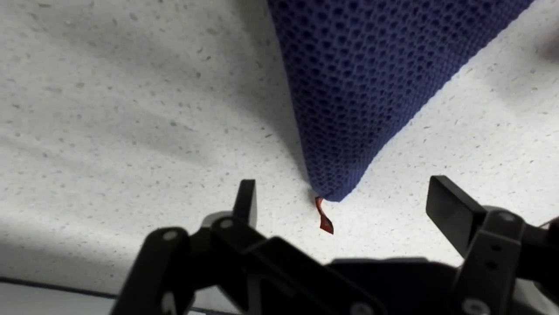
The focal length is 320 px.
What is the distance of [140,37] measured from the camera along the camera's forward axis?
13.9 cm

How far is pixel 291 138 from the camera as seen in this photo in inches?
7.43

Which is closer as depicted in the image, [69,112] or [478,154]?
[69,112]

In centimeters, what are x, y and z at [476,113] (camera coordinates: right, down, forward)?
(11.6, -2.4, 19.0)

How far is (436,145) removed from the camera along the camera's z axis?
8.10 inches

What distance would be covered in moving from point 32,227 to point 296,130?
0.641 ft

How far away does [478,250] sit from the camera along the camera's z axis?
0.285ft

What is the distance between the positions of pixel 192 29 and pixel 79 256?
0.695 ft

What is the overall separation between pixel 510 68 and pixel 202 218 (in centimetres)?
21.2

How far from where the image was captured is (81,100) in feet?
0.516

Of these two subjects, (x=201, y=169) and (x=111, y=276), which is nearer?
(x=201, y=169)

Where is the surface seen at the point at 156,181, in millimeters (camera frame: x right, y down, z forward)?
(-80, 18, 202)

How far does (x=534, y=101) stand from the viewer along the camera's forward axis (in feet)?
0.617

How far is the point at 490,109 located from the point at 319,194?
0.115 m

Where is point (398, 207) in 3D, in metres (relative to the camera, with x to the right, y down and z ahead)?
(0.091, 0.042, 0.250)

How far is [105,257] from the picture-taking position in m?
0.256

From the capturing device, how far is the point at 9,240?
228mm

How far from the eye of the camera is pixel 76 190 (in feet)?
0.656

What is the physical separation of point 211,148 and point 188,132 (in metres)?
0.016

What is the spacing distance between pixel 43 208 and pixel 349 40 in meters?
0.216

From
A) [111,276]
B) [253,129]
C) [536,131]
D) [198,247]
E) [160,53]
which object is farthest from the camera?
[111,276]

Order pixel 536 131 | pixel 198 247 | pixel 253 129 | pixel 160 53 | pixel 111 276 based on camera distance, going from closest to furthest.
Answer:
pixel 198 247 < pixel 160 53 < pixel 253 129 < pixel 536 131 < pixel 111 276

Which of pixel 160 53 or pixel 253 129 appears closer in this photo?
pixel 160 53
